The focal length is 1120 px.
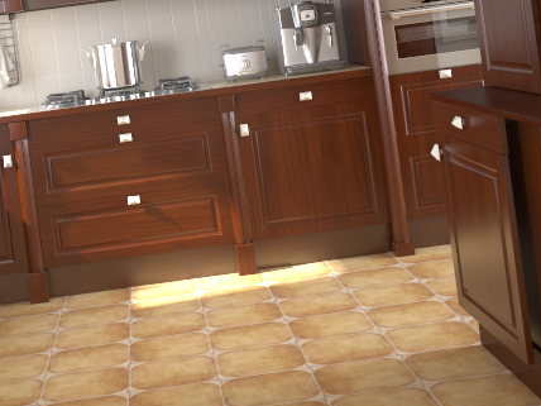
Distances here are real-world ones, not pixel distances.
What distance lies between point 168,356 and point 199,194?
1127 mm

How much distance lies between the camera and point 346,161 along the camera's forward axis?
493cm

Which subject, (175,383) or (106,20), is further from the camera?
(106,20)

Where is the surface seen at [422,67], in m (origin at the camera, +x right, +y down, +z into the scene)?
(0.66, -0.59, 4.92)

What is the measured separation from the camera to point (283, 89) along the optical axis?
4854 mm

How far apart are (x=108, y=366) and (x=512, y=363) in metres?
1.33

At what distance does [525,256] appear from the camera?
10.2ft

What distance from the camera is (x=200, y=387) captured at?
3.55 metres

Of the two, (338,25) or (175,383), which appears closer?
(175,383)

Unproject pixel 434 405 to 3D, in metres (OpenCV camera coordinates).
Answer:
(0.44, 0.53, 3.21)

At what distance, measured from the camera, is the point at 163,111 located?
15.8 ft

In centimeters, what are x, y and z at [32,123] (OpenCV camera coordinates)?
(-102, -33, 475)

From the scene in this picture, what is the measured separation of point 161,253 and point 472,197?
196cm

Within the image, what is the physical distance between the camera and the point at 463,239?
346 centimetres

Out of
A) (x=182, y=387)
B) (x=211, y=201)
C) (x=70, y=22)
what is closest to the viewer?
(x=182, y=387)

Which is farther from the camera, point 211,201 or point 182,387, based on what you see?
point 211,201

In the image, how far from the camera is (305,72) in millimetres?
4984

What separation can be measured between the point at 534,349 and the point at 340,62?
2121 millimetres

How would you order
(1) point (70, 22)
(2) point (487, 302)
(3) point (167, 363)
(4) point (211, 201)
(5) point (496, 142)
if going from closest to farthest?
1. (5) point (496, 142)
2. (2) point (487, 302)
3. (3) point (167, 363)
4. (4) point (211, 201)
5. (1) point (70, 22)

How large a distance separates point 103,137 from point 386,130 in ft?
3.99

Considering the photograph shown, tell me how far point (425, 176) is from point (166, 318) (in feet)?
4.44

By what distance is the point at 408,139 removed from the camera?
16.3 ft

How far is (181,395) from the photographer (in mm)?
3496
